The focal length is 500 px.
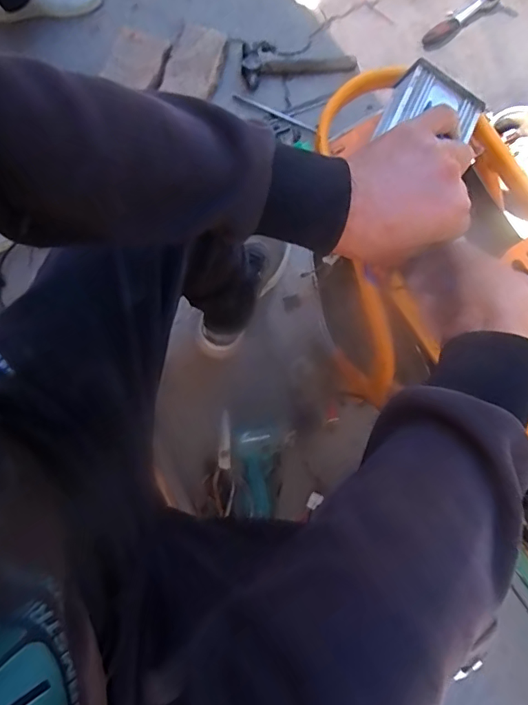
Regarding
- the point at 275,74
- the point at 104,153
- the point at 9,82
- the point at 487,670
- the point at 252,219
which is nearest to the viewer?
the point at 9,82

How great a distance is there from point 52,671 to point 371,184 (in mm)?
318

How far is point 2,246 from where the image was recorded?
0.883m

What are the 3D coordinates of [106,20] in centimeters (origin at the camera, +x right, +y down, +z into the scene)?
(-36.1, -76.1, 108.2)

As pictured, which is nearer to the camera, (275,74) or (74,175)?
(74,175)

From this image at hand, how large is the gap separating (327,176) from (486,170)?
0.753ft

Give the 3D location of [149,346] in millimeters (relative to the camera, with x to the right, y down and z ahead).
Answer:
(-122, -8, 530)

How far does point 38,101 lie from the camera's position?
0.797 feet

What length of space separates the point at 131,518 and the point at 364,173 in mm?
388

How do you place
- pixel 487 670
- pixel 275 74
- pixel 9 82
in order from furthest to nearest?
pixel 275 74 > pixel 487 670 > pixel 9 82

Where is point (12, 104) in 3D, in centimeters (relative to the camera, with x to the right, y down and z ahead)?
(-12.6, -12.4, 23.8)

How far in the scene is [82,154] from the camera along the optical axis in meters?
0.263

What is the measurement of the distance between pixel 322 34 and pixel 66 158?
1.067 metres

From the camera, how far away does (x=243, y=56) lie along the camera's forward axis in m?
1.035

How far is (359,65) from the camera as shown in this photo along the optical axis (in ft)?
3.514

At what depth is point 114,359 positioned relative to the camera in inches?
20.08

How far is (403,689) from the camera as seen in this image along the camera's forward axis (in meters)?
0.199

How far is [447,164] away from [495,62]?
1015 mm

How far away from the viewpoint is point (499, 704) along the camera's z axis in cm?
82.7

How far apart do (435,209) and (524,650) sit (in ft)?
2.606

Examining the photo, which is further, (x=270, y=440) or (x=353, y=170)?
(x=270, y=440)

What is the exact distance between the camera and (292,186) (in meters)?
0.309
